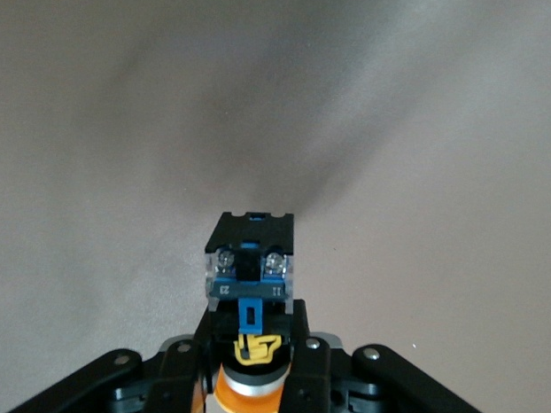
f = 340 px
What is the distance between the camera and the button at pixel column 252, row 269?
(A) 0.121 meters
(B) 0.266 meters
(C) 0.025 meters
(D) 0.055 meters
(A)
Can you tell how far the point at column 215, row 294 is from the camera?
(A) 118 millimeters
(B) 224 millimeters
(A)
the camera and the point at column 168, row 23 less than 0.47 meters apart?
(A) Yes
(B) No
(A)
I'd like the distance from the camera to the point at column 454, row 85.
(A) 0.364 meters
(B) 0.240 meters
(B)
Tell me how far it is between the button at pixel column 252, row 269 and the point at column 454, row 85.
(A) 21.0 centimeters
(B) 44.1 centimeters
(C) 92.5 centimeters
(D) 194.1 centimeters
(A)
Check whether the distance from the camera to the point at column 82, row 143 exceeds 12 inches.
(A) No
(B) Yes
(A)
